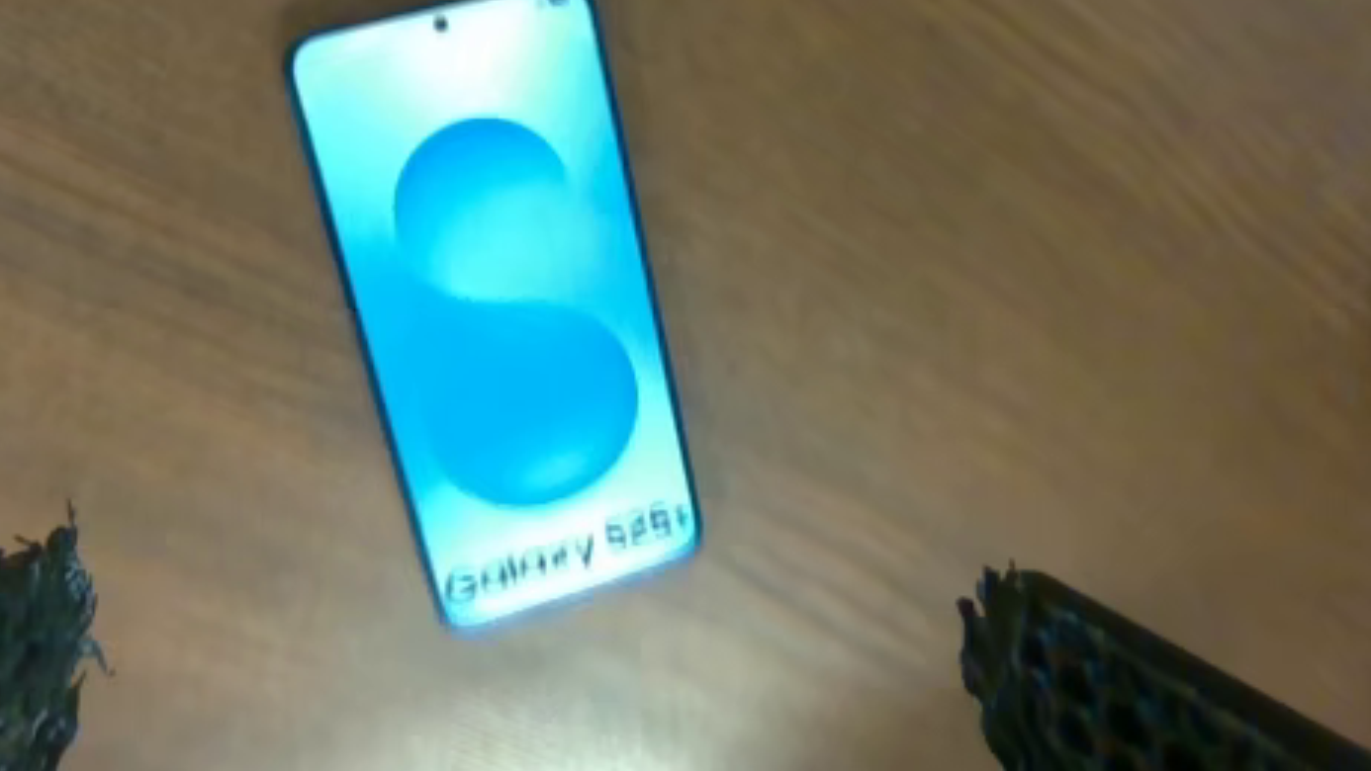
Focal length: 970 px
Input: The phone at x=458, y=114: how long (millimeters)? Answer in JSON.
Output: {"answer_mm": 158}
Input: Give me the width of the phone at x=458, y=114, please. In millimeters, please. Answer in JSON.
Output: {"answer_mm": 74}
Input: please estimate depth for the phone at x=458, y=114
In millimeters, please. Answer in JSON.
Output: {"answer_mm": 234}
